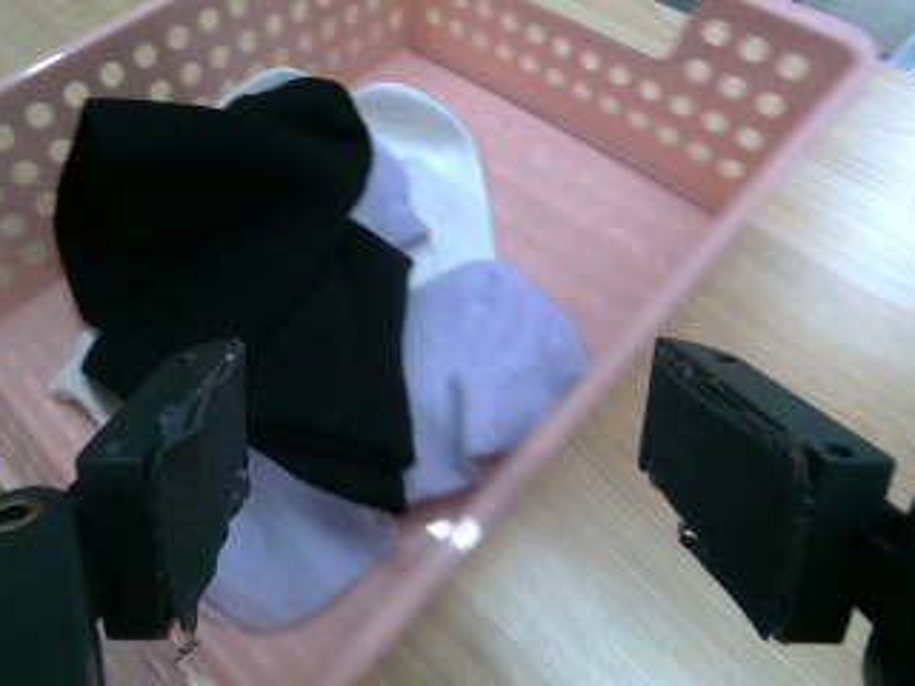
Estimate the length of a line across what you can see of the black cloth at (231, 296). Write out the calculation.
Physical size ≈ 12.8 cm
Edges: (76, 299), (405, 293)
Size in pixels = √((405 - 76)² + (299 - 293)²) = 329 px
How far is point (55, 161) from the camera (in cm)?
23.1
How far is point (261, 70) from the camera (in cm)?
27.6
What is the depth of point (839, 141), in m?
0.30
